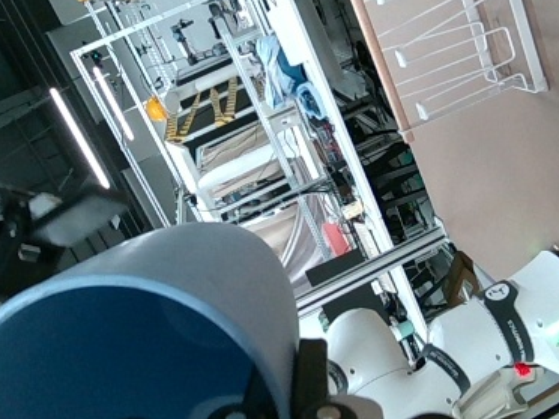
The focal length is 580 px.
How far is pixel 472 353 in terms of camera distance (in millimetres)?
820

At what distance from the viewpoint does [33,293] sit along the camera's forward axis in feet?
0.438

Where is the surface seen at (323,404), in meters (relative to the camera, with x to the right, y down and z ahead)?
(0.009, 0.040, 0.124)

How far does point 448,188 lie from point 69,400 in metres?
1.206

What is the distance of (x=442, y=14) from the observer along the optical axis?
85.5 cm

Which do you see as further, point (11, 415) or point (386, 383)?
point (386, 383)

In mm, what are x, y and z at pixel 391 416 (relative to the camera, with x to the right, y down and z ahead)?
(152, 277, 795)

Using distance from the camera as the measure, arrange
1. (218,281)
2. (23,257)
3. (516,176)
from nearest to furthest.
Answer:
(218,281) → (23,257) → (516,176)

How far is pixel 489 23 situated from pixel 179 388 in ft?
2.294

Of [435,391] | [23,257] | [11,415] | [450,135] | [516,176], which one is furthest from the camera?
[450,135]

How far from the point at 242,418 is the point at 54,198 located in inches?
11.18

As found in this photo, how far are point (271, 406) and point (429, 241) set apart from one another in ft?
4.863

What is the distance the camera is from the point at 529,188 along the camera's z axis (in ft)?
2.903

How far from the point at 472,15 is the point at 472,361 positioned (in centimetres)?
48.7

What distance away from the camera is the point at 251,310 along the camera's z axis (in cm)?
14.2

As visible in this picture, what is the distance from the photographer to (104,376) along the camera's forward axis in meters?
0.196

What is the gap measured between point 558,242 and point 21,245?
77.5 centimetres

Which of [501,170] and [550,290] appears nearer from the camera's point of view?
[550,290]

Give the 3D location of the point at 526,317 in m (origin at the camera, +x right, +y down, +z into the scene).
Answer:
(0.359, 0.157, 0.830)

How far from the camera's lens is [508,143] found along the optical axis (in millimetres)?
882

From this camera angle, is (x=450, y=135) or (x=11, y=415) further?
(x=450, y=135)

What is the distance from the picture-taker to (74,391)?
0.184 m

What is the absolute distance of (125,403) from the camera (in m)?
0.199
